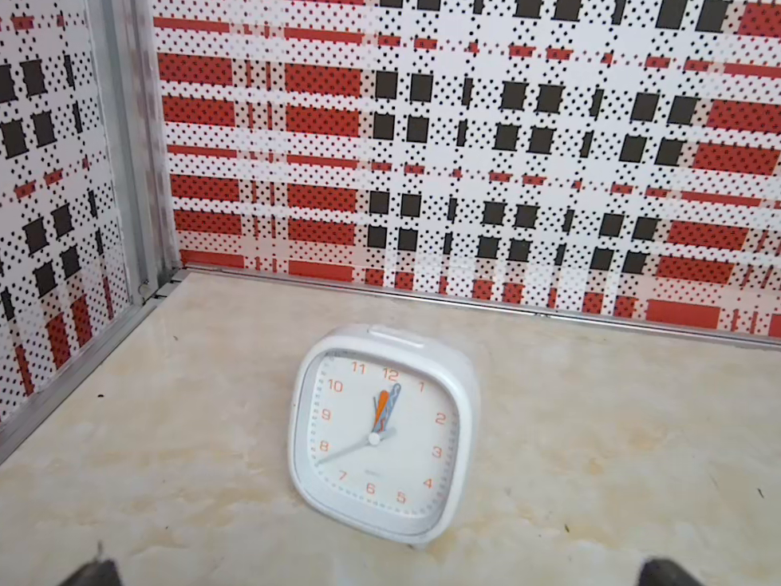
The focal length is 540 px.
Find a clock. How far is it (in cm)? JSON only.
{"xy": [384, 398], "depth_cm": 25.9}
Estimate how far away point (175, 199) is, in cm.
53.2
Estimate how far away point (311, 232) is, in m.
0.538
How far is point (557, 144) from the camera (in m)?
0.477
